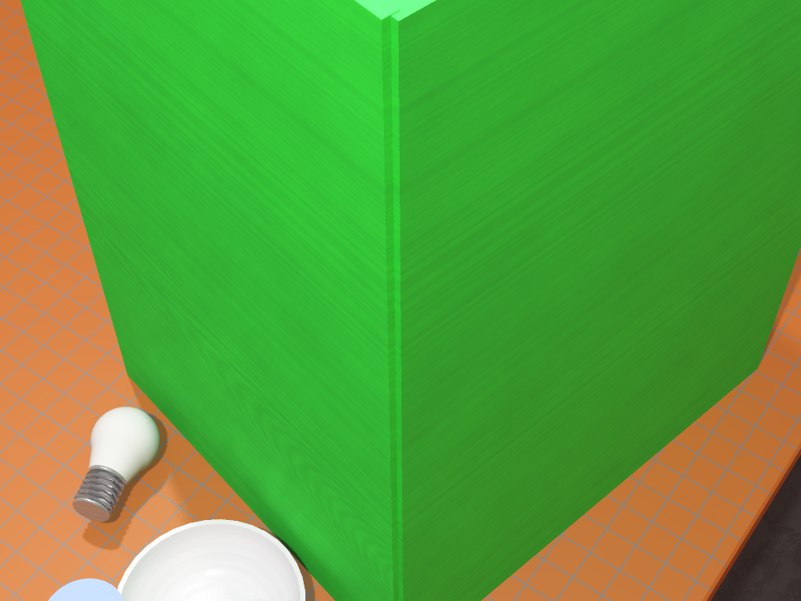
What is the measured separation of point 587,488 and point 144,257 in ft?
1.00

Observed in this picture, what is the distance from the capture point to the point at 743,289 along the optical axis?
2.539ft

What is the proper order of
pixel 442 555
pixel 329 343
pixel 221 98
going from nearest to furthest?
pixel 221 98 → pixel 329 343 → pixel 442 555

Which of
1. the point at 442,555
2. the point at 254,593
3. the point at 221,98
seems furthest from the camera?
the point at 254,593

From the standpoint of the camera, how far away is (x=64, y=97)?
2.225 ft

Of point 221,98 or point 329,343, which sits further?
point 329,343

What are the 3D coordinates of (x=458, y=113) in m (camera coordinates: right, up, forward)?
(0.020, 0.065, 0.448)

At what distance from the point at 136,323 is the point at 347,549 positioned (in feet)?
0.68

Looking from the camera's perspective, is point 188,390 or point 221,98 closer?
point 221,98

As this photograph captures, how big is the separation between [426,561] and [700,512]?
22.7 centimetres

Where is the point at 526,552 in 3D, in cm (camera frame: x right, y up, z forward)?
(7.7, -15.5, 79.2)

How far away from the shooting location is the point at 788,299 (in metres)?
0.94

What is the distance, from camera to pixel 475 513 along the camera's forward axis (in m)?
0.69

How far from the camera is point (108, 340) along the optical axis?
91.8 centimetres

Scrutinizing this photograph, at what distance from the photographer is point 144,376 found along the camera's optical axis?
862mm

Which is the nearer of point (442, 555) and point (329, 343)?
point (329, 343)

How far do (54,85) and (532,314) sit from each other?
0.29 m

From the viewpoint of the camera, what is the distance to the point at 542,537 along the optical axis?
79.6cm

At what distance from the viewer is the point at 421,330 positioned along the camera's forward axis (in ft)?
1.73

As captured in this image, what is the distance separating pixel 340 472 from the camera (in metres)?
0.65

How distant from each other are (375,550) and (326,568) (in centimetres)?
10.1

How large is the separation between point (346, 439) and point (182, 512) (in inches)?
9.79

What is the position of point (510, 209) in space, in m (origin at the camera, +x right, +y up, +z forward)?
(0.044, 0.037, 0.516)
